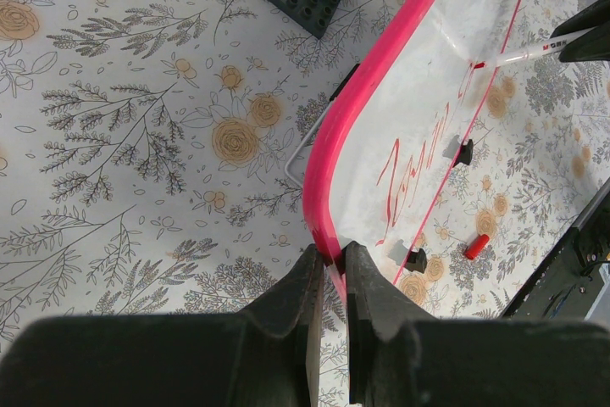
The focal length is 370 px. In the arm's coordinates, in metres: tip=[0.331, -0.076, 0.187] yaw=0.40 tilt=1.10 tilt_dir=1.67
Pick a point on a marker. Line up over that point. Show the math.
Marker: at (552, 46)
Spot straight below the gripper: (234, 256)
Offset right in the picture ≈ 0.161 m
Offset up in the picture ≈ 0.140 m
Picture right, in the arm's axes = (cos(yaw), sin(yaw)) = (cos(0.40), sin(0.40)) = (0.921, 0.389)
Picture up, in the arm's axes = (-sin(yaw), cos(yaw)) = (-0.389, 0.921)
Move = offset right * picture right + offset up * picture up = 0.161 * (0.921, 0.389) + 0.140 * (-0.389, 0.921) = (0.094, 0.192) m
Goal = tip + move = (0.331, -0.076) + (0.094, 0.192) = (0.425, 0.116) m
Length of the move = sqrt(0.094^2 + 0.192^2) = 0.214 m
Already lined up (within 0.02 m)? 0.214 >= 0.02, so no
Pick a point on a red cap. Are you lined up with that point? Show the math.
Red cap: at (475, 249)
Spot straight below the gripper: (234, 256)
Offset right in the picture ≈ 0.290 m
Offset up in the picture ≈ 0.010 m
Picture right, in the arm's axes = (cos(yaw), sin(yaw)) = (cos(0.40), sin(0.40)) = (0.921, 0.389)
Picture up, in the arm's axes = (-sin(yaw), cos(yaw)) = (-0.389, 0.921)
Move = offset right * picture right + offset up * picture up = 0.290 * (0.921, 0.389) + 0.010 * (-0.389, 0.921) = (0.263, 0.122) m
Goal = tip + move = (0.331, -0.076) + (0.263, 0.122) = (0.594, 0.046) m
Length of the move = sqrt(0.263^2 + 0.122^2) = 0.290 m
Lined up (within 0.02 m)? 0.290 >= 0.02, so no
